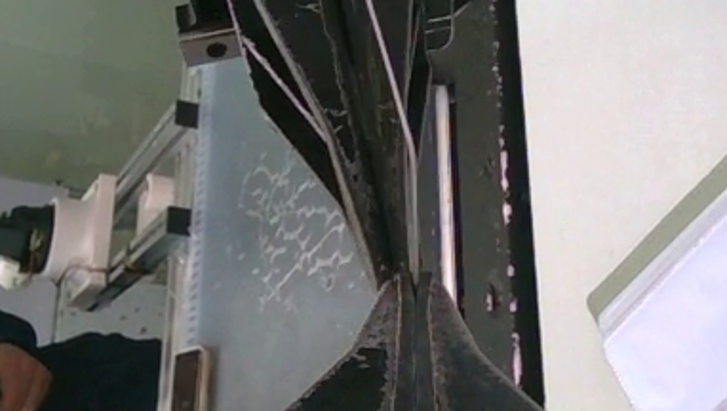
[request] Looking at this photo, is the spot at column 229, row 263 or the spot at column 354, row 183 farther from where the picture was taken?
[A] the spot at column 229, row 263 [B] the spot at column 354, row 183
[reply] A
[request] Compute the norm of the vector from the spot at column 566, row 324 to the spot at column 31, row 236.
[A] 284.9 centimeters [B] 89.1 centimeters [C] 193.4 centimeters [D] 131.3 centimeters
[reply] B
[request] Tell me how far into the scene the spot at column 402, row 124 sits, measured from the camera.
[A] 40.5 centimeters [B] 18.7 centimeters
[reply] B
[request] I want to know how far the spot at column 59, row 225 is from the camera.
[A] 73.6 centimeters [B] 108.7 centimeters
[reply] B
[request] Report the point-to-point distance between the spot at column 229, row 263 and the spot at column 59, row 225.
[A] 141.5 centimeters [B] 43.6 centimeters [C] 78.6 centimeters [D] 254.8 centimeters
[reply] B
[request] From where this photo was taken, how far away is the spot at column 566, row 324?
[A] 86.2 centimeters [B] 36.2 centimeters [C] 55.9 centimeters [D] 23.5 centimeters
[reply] B
